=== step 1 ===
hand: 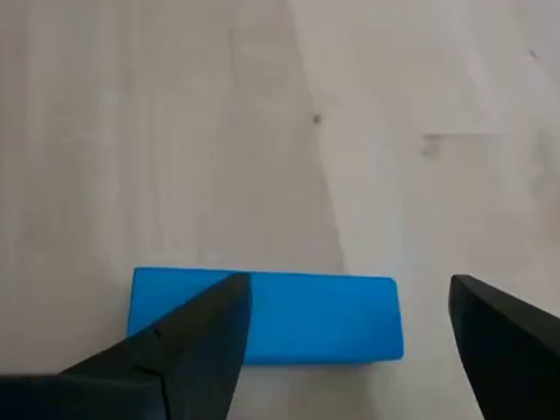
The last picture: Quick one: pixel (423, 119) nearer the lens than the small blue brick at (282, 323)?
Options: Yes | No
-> No
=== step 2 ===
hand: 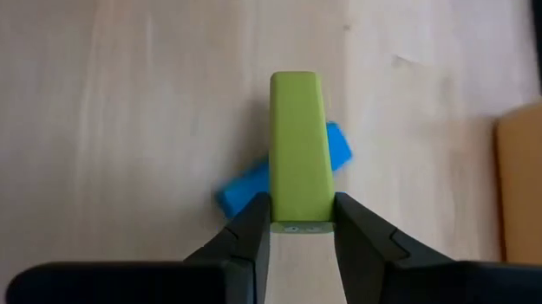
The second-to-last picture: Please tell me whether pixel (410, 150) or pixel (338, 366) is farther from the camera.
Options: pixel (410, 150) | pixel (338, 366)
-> pixel (410, 150)
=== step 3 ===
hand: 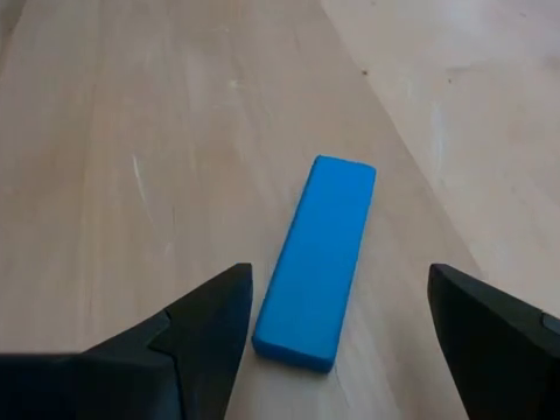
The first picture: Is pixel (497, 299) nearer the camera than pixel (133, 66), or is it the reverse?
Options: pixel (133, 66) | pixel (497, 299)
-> pixel (497, 299)
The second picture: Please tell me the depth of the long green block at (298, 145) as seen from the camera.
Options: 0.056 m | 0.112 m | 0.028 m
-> 0.112 m
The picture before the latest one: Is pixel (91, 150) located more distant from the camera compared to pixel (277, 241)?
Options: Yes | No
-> No
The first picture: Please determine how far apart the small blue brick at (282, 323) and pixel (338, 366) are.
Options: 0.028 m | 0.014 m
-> 0.028 m
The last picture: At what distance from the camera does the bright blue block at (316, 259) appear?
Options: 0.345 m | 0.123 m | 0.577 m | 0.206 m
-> 0.123 m
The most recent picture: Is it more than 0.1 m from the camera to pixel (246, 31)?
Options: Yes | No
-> Yes
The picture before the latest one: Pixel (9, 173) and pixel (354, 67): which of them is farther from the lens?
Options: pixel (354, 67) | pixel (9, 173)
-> pixel (354, 67)
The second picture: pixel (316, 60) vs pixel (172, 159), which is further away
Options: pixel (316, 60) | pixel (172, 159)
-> pixel (316, 60)
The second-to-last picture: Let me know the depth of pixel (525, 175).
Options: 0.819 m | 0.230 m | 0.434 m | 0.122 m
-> 0.230 m
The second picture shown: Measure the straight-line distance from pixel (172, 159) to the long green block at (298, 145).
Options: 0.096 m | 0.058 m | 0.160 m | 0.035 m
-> 0.058 m
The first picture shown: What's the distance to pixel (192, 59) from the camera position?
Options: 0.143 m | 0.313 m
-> 0.143 m
